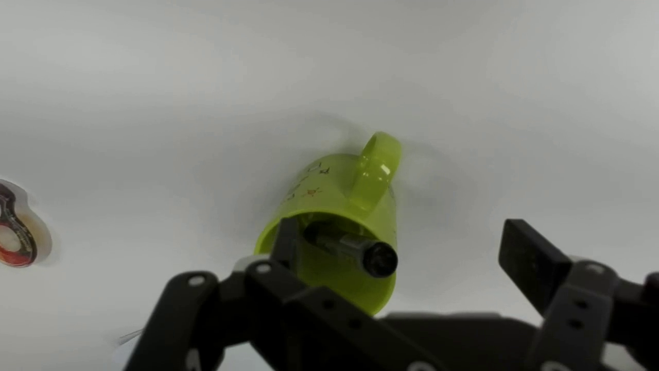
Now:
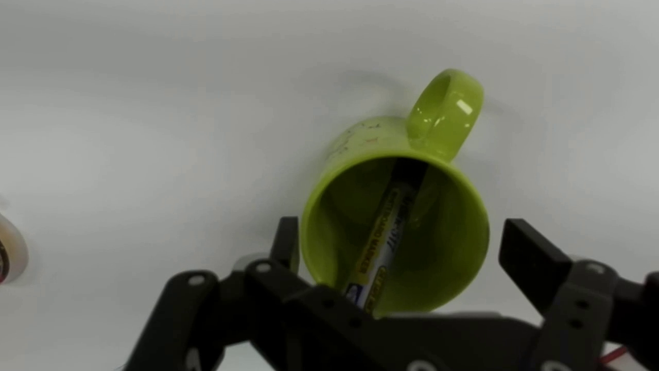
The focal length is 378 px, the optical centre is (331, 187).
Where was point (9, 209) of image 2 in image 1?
[35, 205]
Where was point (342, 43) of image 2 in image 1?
[306, 92]
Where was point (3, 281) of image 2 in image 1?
[32, 263]
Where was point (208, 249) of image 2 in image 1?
[197, 246]
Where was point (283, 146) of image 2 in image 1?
[258, 170]
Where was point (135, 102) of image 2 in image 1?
[136, 128]
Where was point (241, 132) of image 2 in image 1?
[223, 157]
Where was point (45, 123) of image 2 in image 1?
[63, 140]
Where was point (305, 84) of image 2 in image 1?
[275, 122]
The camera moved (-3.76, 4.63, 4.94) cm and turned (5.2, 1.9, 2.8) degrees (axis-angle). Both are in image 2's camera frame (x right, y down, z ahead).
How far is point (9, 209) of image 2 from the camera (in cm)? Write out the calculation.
Match in image 1: (35, 205)
Lens distortion: small
Without the rotation = (35, 205) rotated by (-5.2, -1.9, -2.8) degrees = (13, 256)
Shift in y = 256 - 209 = 47 px
Pixels from centre = 256 - 187 = 69 px
Depth = (focal length × move down - pixels from centre × move ahead) / shift = (378 × 4.63 - 69 × 4.94) / 47 = (1750.14 - 340.86) / 47 = 1409.28 / 47 = 30.0 cm
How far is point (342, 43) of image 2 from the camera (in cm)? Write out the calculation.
Match in image 1: (306, 92)
Lens distortion: small
Without the rotation = (306, 92) rotated by (-5.2, -1.9, -2.8) degrees = (290, 129)
Shift in y = 129 - 43 = 86 px
Pixels from centre = 129 - 187 = -58 px
Depth = (focal length × move down - pixels from centre × move ahead) / shift = (378 × 4.63 - (-58) × 4.94) / 86 = (1750.14 - (-286.52)) / 86 = 2036.66 / 86 = 23.7 cm
